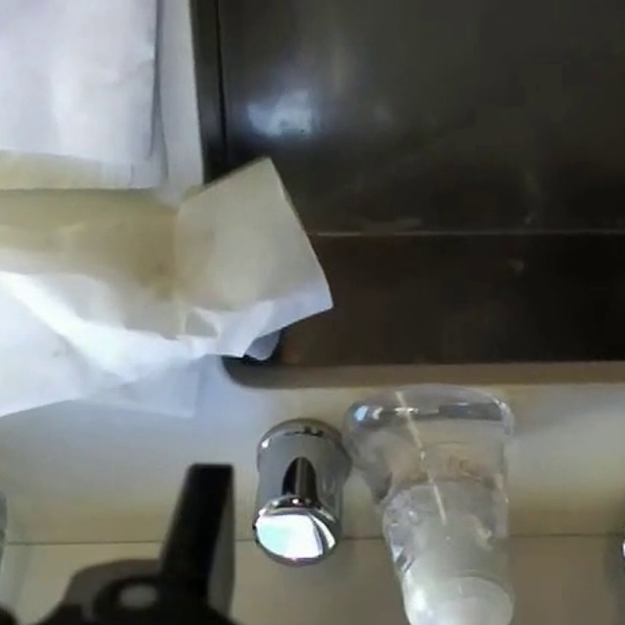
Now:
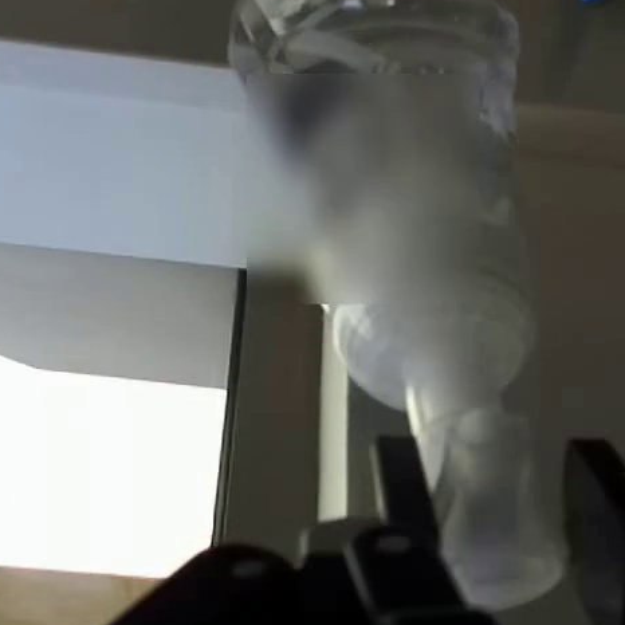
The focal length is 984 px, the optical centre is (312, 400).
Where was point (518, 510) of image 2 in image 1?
moved
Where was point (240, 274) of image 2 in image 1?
out of view
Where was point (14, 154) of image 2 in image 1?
out of view
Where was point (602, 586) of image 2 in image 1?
on the gripper
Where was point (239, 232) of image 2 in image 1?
out of view
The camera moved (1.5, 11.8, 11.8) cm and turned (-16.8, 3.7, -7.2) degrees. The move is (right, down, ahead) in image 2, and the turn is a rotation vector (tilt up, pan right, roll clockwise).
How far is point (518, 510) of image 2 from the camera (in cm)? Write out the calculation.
Same point in image 1: it moved, so can't triangulate
Depth ≈ 16.5 cm
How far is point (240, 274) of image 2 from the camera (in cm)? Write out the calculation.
Same point in image 1: out of view, so can't triangulate
Depth ≈ 43.8 cm
